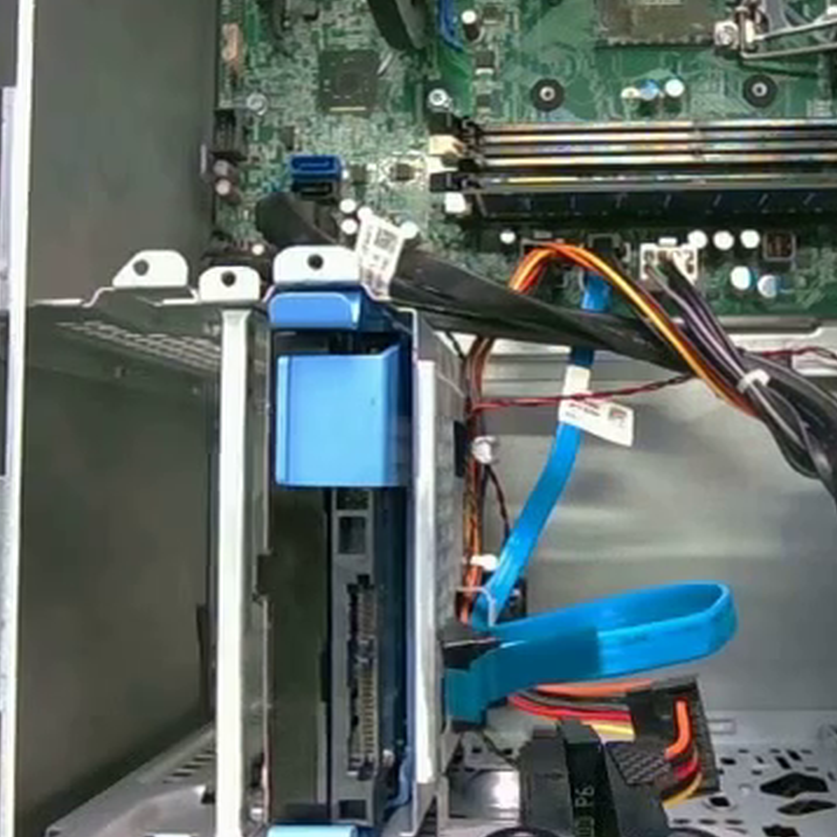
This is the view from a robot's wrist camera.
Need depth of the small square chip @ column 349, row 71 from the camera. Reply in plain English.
Its depth is about 334 millimeters.
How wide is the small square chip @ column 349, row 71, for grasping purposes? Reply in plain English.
It's about 21 millimeters across.
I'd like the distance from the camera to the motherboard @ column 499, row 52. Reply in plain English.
The depth is 333 millimeters.
